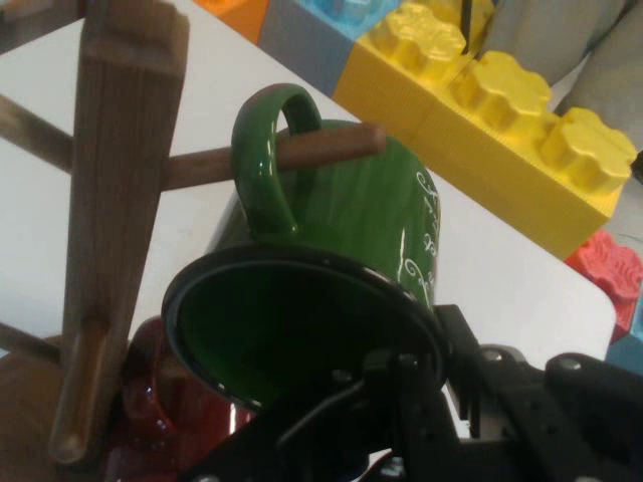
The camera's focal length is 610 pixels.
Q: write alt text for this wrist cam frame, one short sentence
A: A green mug hangs from a wooden rack beside colourful toy blocks, with a black gripper at the bottom.
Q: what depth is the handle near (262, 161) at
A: Approximately 0.152 m
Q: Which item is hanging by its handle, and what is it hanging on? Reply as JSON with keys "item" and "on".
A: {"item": "green mug", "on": "wooden peg"}
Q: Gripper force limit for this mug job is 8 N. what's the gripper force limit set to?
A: 8 N
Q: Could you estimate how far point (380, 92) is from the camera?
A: Approximately 0.924 m
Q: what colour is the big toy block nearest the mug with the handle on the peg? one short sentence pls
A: The block is yellow.
